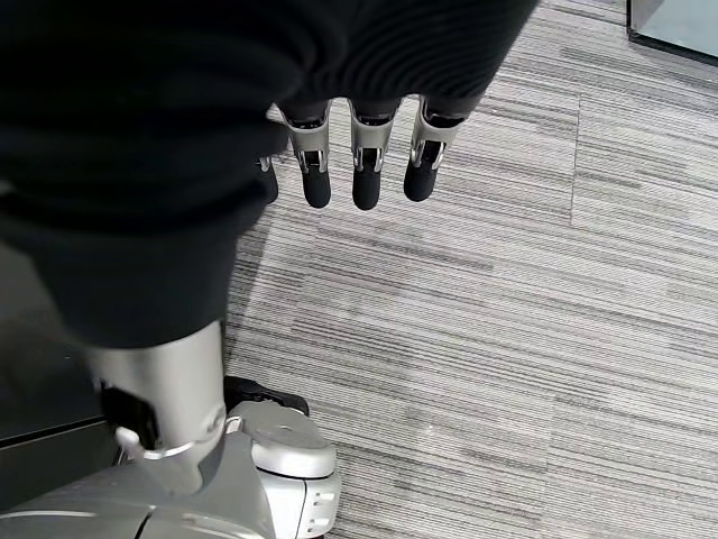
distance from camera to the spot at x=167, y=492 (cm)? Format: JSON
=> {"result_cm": 15.0}
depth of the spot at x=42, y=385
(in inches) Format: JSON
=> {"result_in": 9.2}
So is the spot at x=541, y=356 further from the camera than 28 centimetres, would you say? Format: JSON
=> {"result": true}
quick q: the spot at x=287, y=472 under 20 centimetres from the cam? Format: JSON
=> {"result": false}
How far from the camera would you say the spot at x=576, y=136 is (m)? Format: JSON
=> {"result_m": 0.686}
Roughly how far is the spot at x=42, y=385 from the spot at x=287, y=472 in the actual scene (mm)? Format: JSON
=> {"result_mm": 178}
